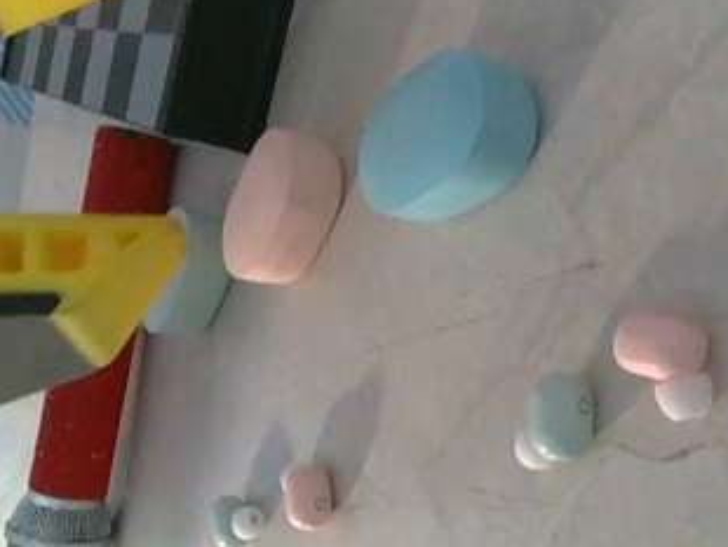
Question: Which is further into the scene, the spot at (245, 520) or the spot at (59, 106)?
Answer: The spot at (59, 106)

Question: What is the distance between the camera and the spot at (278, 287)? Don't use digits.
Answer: Thirty-seven centimetres

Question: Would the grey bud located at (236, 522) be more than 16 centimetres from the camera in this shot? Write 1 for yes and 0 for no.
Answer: 1

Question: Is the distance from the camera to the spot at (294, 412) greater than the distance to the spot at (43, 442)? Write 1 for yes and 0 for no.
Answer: 0

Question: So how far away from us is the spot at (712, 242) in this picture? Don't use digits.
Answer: Twenty centimetres

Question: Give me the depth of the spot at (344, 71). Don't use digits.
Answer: Thirty-five centimetres

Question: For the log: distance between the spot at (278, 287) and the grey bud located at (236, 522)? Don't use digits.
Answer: Nine centimetres

